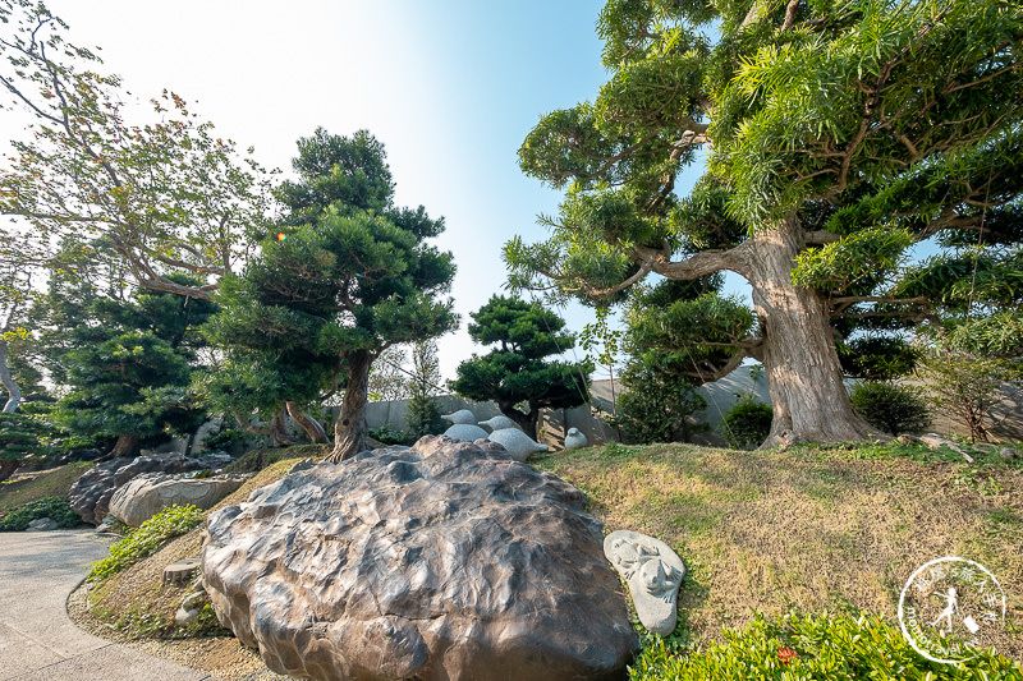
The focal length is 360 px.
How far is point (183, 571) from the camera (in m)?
2.81
